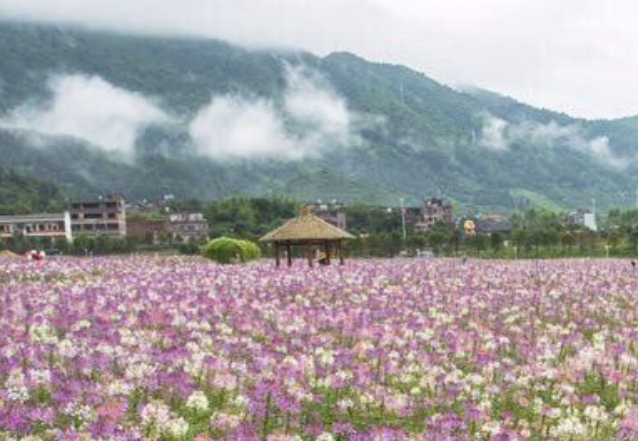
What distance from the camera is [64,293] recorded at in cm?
1947

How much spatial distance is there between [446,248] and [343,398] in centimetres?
6142

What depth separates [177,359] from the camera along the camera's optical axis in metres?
11.8

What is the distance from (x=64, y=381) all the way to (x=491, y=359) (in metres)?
6.80

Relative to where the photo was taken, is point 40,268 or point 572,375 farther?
point 40,268

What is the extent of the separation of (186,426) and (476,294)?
51.4ft

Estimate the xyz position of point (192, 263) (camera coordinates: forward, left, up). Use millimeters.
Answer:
(40372, 6105, -2096)

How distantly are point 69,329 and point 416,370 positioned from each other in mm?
6156

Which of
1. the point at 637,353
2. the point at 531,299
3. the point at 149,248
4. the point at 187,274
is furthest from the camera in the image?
the point at 149,248

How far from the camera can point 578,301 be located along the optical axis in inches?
880

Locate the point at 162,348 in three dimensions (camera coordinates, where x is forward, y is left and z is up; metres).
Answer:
(13.19, 2.50, -2.05)

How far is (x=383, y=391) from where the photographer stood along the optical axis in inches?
455

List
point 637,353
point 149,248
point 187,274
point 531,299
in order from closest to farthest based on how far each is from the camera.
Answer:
1. point 637,353
2. point 531,299
3. point 187,274
4. point 149,248

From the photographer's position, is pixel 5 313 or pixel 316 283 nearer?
pixel 5 313

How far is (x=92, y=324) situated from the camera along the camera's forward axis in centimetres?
1487

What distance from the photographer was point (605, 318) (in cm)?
1971

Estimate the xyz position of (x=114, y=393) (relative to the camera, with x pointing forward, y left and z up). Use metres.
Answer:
(9.42, 2.35, -1.99)

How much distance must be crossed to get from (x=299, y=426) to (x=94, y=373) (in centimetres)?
299

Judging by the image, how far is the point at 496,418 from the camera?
10.1 meters

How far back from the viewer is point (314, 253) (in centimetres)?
4036

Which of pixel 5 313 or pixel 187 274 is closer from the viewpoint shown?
pixel 5 313

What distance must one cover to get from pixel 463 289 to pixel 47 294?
37.6 ft

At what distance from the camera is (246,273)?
27.5m
